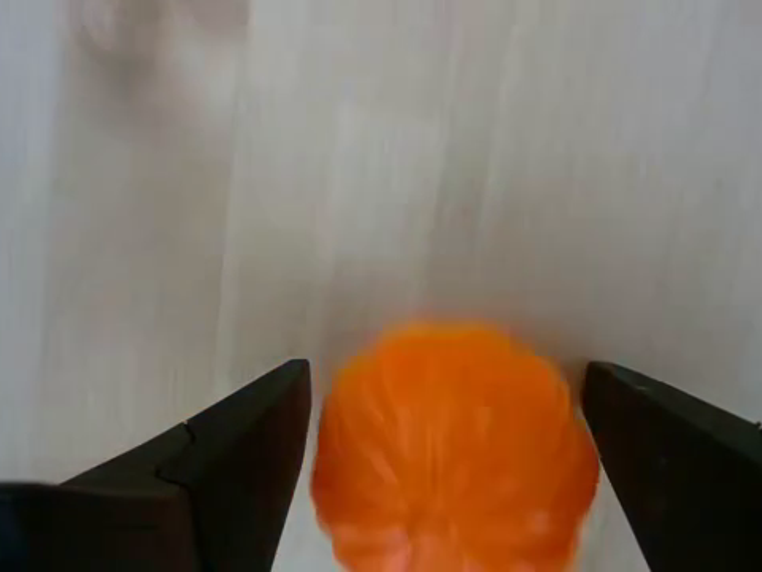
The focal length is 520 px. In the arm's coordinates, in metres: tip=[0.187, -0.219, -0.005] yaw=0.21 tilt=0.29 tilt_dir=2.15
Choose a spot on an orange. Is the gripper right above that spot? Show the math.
Orange: pixel (450, 445)
Where the gripper would land: (434, 380)
Gap right in the picture ≈ 0.003 m
Gap up in the picture ≈ -0.005 m
Picture right, in the arm's axes = (cos(yaw), sin(yaw)) = (cos(0.21), sin(0.21)) = (0.978, 0.208)
Picture up, in the arm's axes = (-sin(yaw), cos(yaw)) = (-0.208, 0.978)
Move = gap right × picture right + gap up × picture up = 0.003 × (0.978, 0.208) + (-0.005) × (-0.208, 0.978) = (0.004, -0.004) m
Goal = tip + move = (0.187, -0.219) + (0.004, -0.004) = (0.191, -0.223) m
Length of the move = √(0.004² + (-0.004)²) = 0.006 m
Lined up (within 0.02 m)? 0.006 < 0.02, so yes
